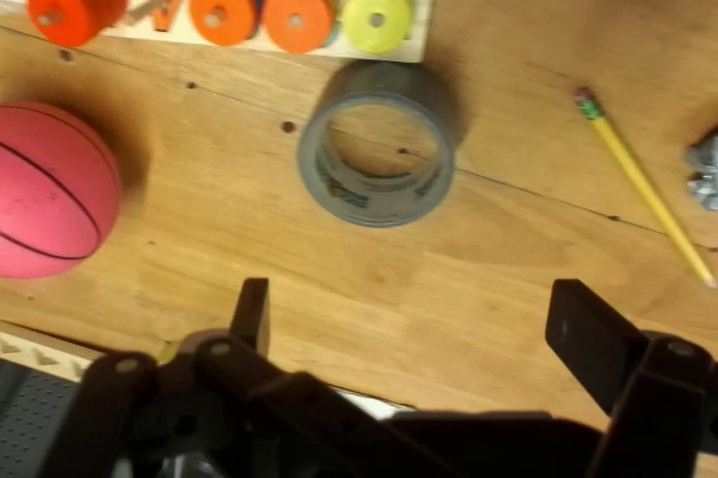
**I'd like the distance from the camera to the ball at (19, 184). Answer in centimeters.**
about 31.0 cm

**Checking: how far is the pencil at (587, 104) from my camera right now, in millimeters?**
about 291 mm

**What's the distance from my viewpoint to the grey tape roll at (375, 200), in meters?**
about 0.337 m

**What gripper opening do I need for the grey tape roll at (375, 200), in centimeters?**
about 8.3 cm

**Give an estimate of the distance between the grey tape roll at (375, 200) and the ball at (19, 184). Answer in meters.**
about 0.215 m

